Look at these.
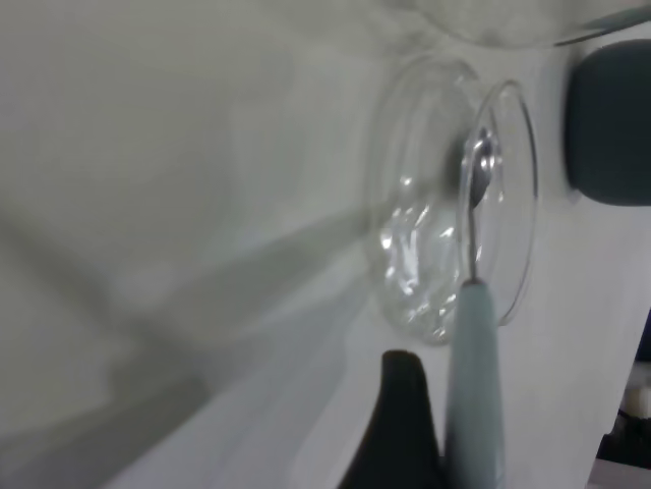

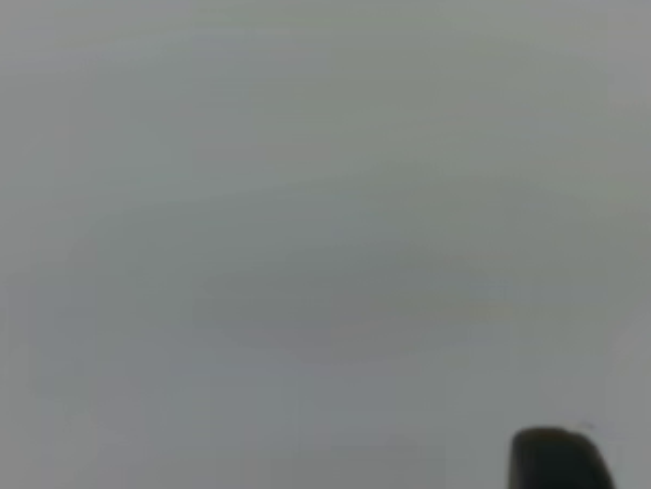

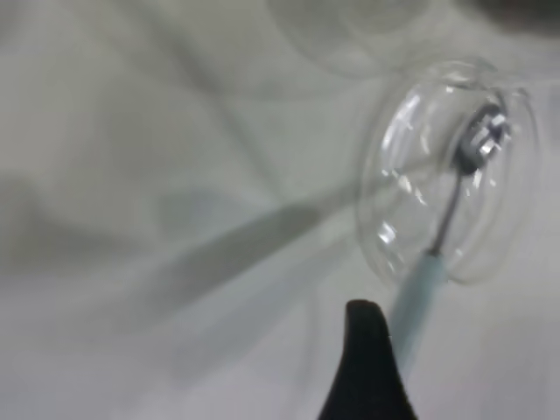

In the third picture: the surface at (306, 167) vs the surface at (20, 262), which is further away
the surface at (306, 167)
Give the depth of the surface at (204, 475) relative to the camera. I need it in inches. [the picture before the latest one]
roughly 18.7 inches
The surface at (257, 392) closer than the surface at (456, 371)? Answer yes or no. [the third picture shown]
yes
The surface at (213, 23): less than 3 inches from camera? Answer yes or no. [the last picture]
no
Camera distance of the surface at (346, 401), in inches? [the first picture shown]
roughly 4.1 inches
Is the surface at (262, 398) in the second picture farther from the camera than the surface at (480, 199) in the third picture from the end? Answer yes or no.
yes
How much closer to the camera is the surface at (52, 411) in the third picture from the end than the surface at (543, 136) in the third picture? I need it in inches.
7.1 inches
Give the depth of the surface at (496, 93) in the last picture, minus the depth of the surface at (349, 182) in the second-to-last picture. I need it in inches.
-11.1 inches
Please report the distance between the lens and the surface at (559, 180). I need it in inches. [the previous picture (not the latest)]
roughly 20.3 inches
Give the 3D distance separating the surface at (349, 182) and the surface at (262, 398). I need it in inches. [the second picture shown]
roughly 3.7 inches
